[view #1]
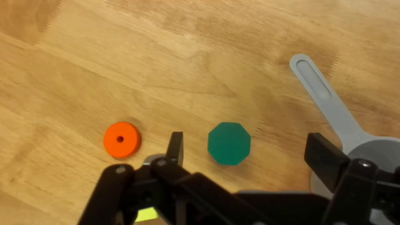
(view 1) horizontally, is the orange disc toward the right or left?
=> left
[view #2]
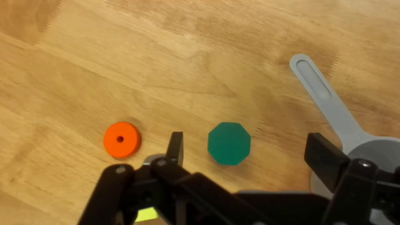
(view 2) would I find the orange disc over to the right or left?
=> left
